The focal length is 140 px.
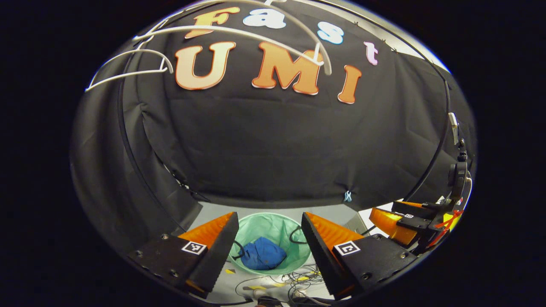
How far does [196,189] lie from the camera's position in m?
0.945

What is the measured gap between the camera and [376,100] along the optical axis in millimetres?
693

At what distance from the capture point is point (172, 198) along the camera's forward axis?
0.774 m

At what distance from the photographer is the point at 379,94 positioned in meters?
0.665

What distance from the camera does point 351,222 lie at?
1.819 ft

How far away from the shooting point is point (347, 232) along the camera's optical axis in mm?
85

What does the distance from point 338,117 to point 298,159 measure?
408mm

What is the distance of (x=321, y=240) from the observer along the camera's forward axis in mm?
81

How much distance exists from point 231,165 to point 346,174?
96.0 cm

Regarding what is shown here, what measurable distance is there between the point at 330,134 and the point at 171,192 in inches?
47.78

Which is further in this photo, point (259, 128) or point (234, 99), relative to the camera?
point (259, 128)

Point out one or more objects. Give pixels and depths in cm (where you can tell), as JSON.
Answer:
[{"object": "black cloth wall", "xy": [273, 140], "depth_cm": 77.0}, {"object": "blue clothes", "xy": [261, 259]}, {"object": "green hamper", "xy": [273, 224], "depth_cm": 70.1}]

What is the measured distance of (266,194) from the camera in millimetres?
1065

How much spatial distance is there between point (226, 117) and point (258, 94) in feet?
0.686

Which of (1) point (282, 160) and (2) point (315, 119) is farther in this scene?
(1) point (282, 160)

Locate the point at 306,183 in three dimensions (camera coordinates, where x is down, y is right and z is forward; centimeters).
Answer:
(25.1, 26.8, 105.3)

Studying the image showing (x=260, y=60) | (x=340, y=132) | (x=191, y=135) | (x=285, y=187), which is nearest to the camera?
(x=260, y=60)

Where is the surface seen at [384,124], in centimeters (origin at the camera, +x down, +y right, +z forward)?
(-28.6, 90.3, 80.9)
